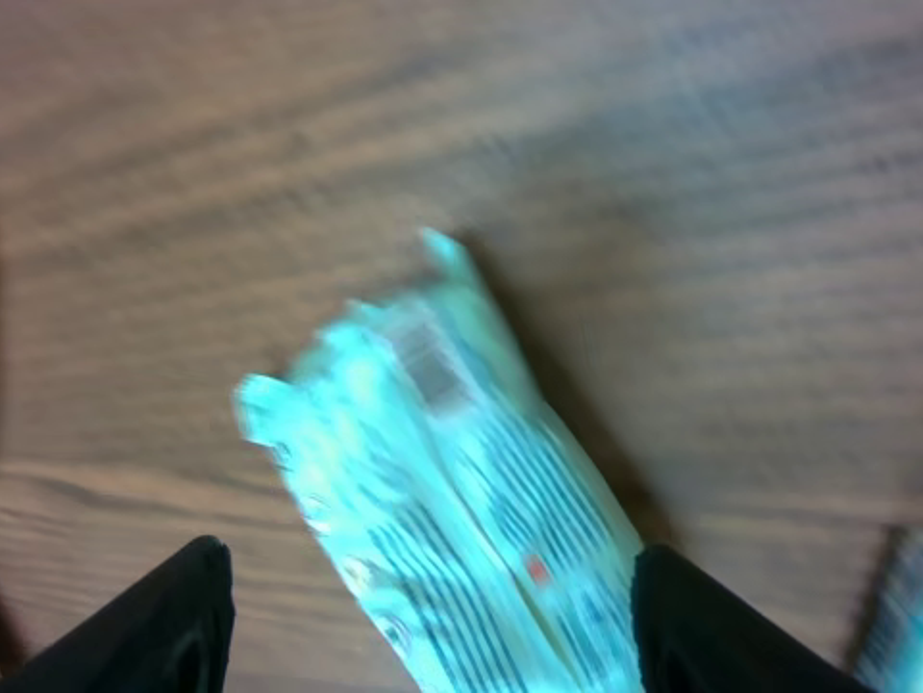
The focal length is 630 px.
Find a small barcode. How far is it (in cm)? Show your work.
Location: (422, 349)
Endpoints: (406, 320), (451, 410)
Apparent span = sqrt((451 - 406)**2 + (410 - 320)**2) = 101 px
True span ~ 2.4 cm
Depth = focal length * true span / apparent span = 630 * 2.4 / 101 = 15.0 cm
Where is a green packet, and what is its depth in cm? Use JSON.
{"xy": [468, 522], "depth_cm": 14.5}
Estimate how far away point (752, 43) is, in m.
0.148
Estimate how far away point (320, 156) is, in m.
0.176
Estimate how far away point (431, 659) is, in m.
0.146
